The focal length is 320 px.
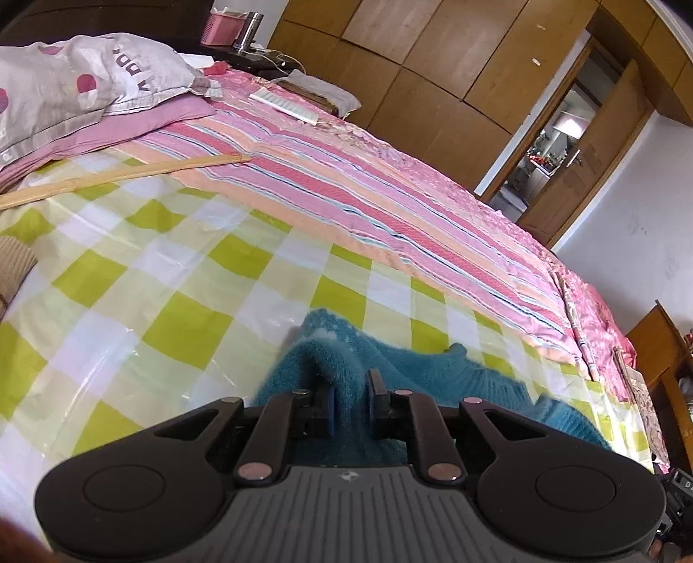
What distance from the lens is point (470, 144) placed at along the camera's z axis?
1794mm

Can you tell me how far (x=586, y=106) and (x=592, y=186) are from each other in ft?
5.783

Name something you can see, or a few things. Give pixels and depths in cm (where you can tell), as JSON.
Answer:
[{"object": "green-and-white checked plastic sheet", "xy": [182, 277], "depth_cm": 25.1}, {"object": "open doorway", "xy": [550, 147], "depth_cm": 353.6}, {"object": "long wooden stick", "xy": [121, 176], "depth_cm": 31.3}, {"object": "fluffy teal sweater", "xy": [342, 347]}, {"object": "pink striped quilt", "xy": [368, 182], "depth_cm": 62.3}]

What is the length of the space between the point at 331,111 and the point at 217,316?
1.042 m

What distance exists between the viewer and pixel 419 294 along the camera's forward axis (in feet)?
1.331

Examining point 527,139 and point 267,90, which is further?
point 527,139

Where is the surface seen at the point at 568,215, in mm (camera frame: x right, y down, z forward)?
(1997, -773, 2379)

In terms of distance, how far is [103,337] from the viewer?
0.180 m

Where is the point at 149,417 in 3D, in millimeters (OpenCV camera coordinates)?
(-125, 73, 165)

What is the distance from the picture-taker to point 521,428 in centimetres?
7.5

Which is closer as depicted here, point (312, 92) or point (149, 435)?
point (149, 435)

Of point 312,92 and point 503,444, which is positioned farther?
point 312,92

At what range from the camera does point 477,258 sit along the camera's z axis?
1.993ft

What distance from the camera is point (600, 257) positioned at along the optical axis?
2.073m

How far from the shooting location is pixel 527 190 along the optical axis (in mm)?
3824

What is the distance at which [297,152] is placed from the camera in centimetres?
58.1

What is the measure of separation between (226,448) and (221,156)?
1.684ft

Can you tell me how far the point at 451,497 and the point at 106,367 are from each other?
0.708 feet
